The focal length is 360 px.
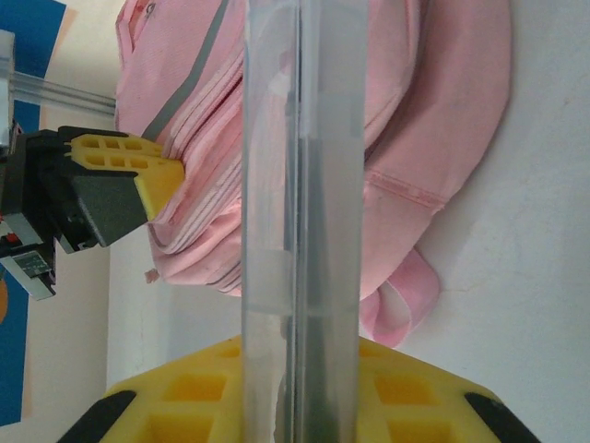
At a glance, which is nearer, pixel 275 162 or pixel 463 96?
pixel 275 162

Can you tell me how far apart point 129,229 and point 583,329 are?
0.241m

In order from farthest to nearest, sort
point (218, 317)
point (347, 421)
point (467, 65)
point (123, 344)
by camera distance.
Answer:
point (123, 344) → point (218, 317) → point (467, 65) → point (347, 421)

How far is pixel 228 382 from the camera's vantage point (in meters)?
0.068

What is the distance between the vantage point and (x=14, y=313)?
0.679 meters

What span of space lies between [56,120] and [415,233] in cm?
85.6

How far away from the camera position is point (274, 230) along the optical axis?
6.3 cm

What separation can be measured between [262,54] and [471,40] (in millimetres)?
153

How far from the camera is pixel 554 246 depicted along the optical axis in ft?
0.540

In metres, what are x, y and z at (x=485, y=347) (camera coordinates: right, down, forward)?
(0.099, 0.065, 0.184)

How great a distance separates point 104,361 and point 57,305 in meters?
0.154

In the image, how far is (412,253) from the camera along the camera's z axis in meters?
0.212

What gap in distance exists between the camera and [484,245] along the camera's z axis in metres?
0.188

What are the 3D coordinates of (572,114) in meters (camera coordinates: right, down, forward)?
(0.127, -0.048, 0.163)

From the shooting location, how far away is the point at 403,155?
6.73 inches

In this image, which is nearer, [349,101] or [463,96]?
[349,101]

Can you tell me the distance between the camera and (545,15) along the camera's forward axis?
0.571 feet

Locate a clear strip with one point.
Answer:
(291,184)
